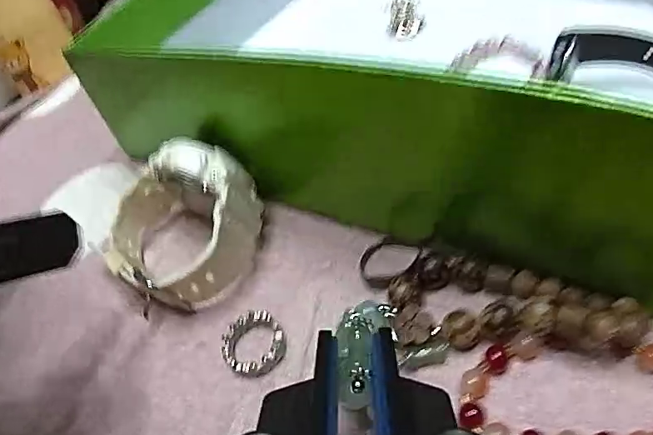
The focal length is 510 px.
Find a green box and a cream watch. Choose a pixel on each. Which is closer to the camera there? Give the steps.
Green box: at (594, 190), depth ≈ 11.4 cm
Cream watch: at (186, 175), depth ≈ 17.6 cm
Depths: 11.4 < 17.6
Closer to the camera: green box
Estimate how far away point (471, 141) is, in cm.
12.4
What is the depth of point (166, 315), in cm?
18.2
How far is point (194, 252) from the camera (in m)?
0.201
